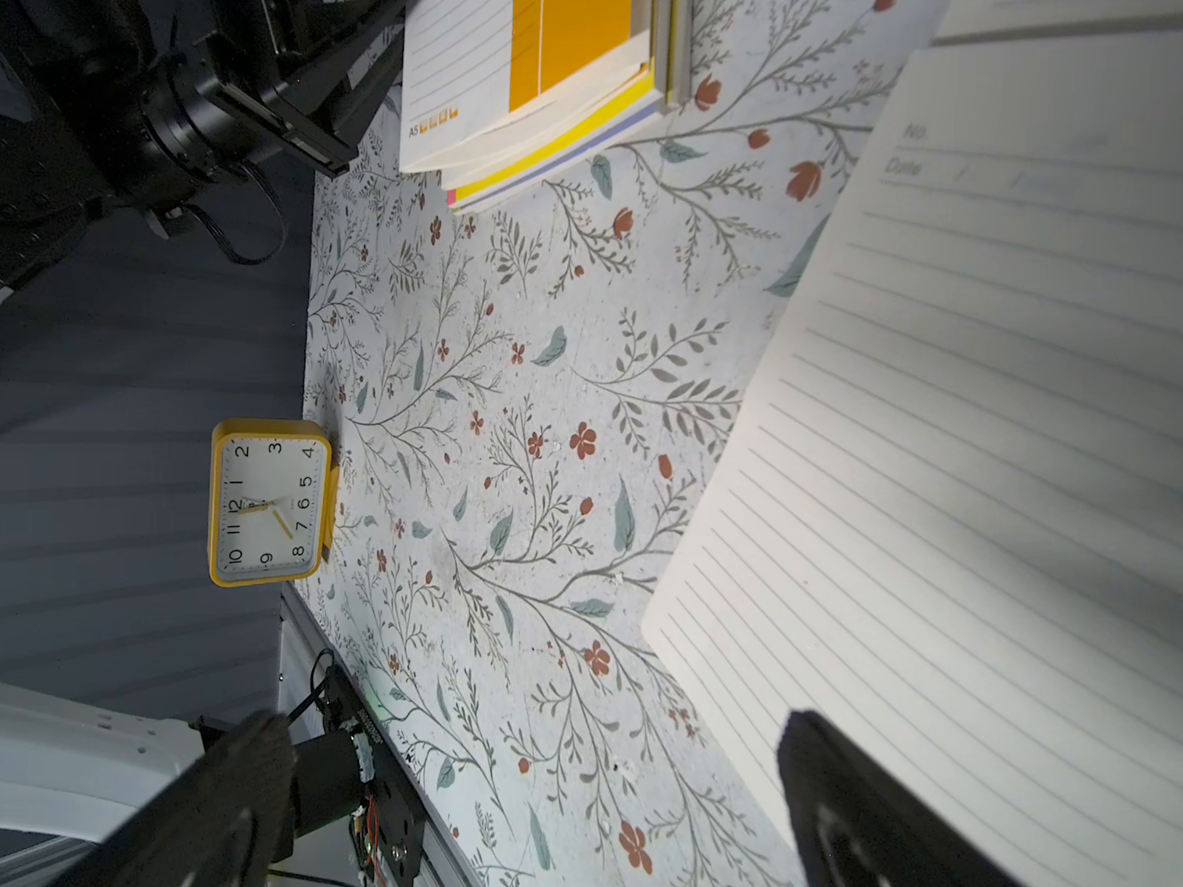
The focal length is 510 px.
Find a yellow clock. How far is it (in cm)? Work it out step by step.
Position in the image: (269, 502)
Opposite edges: (272, 581), (274, 419)
Size in the image = sqrt((274 - 272)^2 + (581 - 419)^2) = 162 px
Actual size ≈ 15.3 cm
Depth = focal length * actual size / size in the image = 510 * 15.3 / 162 = 48.2 cm
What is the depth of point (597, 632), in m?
0.242
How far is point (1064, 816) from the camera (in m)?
0.124
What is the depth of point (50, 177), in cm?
23.7
